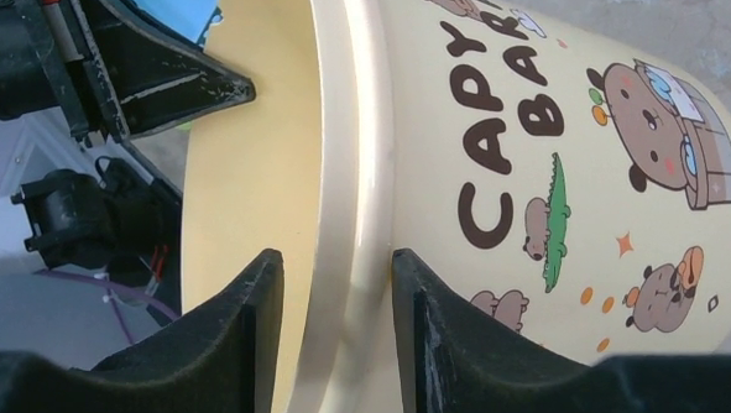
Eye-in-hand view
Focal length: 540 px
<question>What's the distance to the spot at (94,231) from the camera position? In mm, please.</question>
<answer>487 mm</answer>
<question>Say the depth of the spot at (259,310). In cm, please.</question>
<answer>10.3 cm</answer>
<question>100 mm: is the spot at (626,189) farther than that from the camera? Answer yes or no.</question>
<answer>yes</answer>
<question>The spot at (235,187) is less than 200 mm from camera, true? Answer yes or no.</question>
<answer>no</answer>
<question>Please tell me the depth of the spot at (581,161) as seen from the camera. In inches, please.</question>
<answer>7.7 in</answer>
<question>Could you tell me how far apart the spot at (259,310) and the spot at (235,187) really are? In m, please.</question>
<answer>0.216 m</answer>
